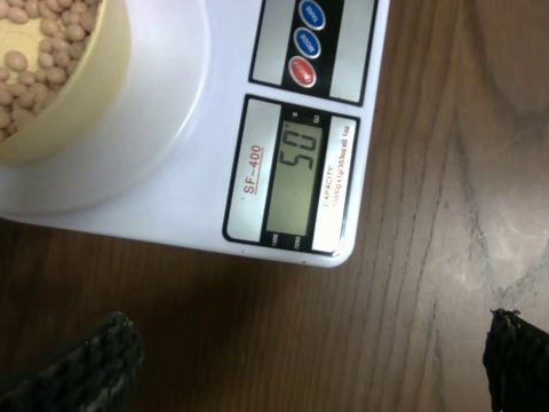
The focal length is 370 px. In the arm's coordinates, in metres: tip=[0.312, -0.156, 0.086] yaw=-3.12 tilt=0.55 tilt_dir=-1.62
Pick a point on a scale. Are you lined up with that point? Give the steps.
Scale: pixel (165, 136)
Going straight down, the gripper lands at: (305, 288)
Offset right in the picture ≈ -0.059 m
Offset up in the picture ≈ 0.067 m
Picture right, in the arm's axes = (cos(yaw), sin(yaw)) = (cos(-3.12), sin(-3.12)) = (-1.000, -0.022)
Picture up, in the arm's axes = (-sin(yaw), cos(yaw)) = (0.022, -1.000)
Move = offset right * picture right + offset up * picture up = -0.059 * (-1.000, -0.022) + 0.067 * (0.022, -1.000) = (0.060, -0.066) m
Target = tip + move = (0.312, -0.156) + (0.060, -0.066) = (0.372, -0.222) m
Length of the move = sqrt(0.060^2 + (-0.066)^2) = 0.089 m
Lined up (within 0.02 m)? 0.089 >= 0.02, so no
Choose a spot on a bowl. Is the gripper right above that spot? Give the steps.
Bowl: pixel (97, 69)
Going straight down, the gripper lands at: (305, 288)
Offset right in the picture ≈ -0.068 m
Offset up in the picture ≈ 0.079 m
Picture right, in the arm's axes = (cos(yaw), sin(yaw)) = (cos(-3.12), sin(-3.12)) = (-1.000, -0.022)
Picture up, in the arm's axes = (-sin(yaw), cos(yaw)) = (0.022, -1.000)
Move = offset right * picture right + offset up * picture up = -0.068 * (-1.000, -0.022) + 0.079 * (0.022, -1.000) = (0.070, -0.078) m
Target = tip + move = (0.312, -0.156) + (0.070, -0.078) = (0.382, -0.234) m
Length of the move = sqrt(0.070^2 + (-0.078)^2) = 0.105 m
Lined up (within 0.02 m)? 0.105 >= 0.02, so no
